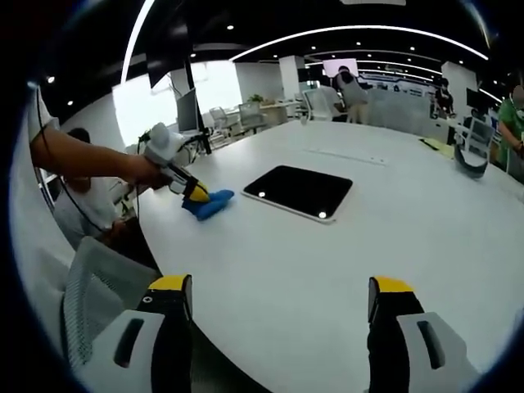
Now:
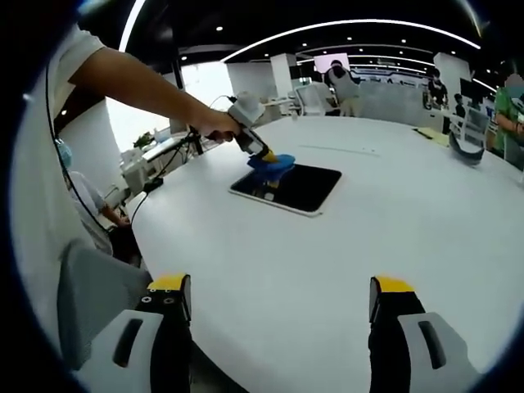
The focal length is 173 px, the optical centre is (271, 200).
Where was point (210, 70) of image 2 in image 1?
[218, 68]
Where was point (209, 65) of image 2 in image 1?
[217, 64]
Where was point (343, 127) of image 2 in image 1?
[352, 134]
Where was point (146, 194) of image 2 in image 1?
[154, 191]
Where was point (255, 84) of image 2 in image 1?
[263, 85]
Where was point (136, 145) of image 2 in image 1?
[141, 139]
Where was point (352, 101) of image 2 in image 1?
[359, 108]
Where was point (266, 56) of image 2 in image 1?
[275, 57]
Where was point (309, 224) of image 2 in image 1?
[322, 230]
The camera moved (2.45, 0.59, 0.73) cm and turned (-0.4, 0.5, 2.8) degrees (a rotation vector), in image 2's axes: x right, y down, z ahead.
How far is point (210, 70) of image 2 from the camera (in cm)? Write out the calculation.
In image 1: (218, 68)
Lens distortion: too large to triangulate
Estimated depth ≈ 396.8 cm
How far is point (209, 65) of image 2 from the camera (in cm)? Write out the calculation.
In image 1: (217, 64)
Lens distortion: too large to triangulate
Estimated depth ≈ 388.6 cm
